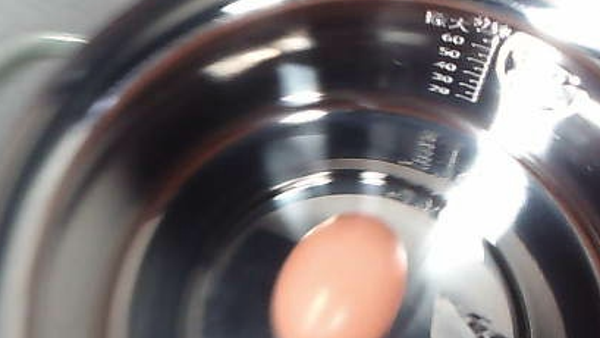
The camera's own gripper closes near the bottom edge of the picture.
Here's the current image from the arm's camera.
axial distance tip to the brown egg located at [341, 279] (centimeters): 8
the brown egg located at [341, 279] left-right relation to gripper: right
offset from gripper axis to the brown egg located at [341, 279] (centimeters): 4 right and 3 down
